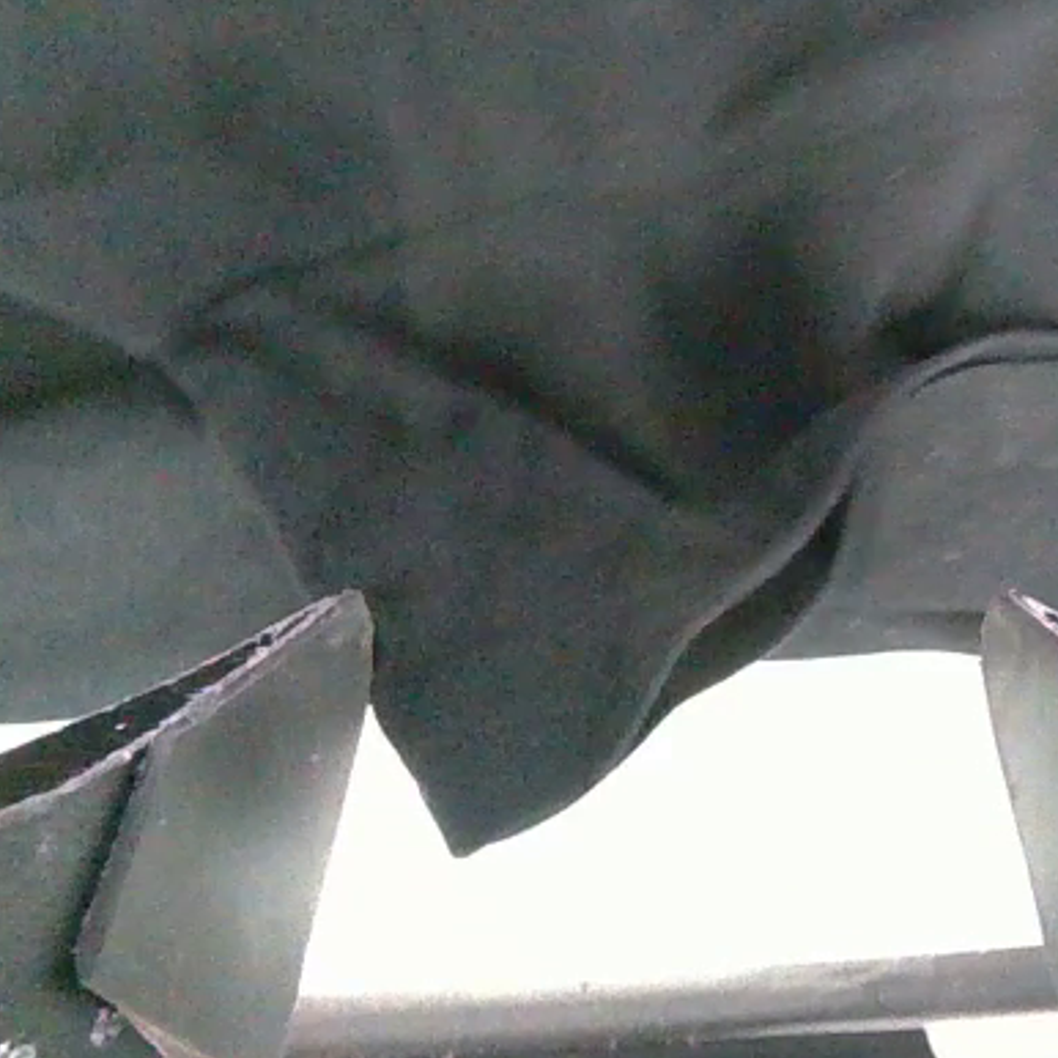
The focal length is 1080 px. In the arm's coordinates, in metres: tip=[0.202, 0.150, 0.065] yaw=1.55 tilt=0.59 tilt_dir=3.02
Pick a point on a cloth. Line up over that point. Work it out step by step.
Cloth: pixel (656, 261)
Going straight down, the gripper lands at: (662, 533)
Gap right in the picture ~ 0.000 m
Gap up in the picture ~ 0.046 m
Picture right, in the arm's axes = (cos(yaw), sin(yaw)) = (cos(1.55), sin(1.55)) = (0.021, 1.000)
Picture up, in the arm's axes = (-sin(yaw), cos(yaw)) = (-1.000, 0.021)
Move = gap right * picture right + gap up * picture up = 0.000 * (0.021, 1.000) + 0.046 * (-1.000, 0.021) = (-0.046, 0.001) m
New position = tip + move = (0.202, 0.150) + (-0.046, 0.001) = (0.156, 0.151) m
Length of the move = sqrt((-0.046)**2 + 0.001**2) = 0.046 m
Lined up to begin with (within 0.02 m)? 0.046 >= 0.02, so no
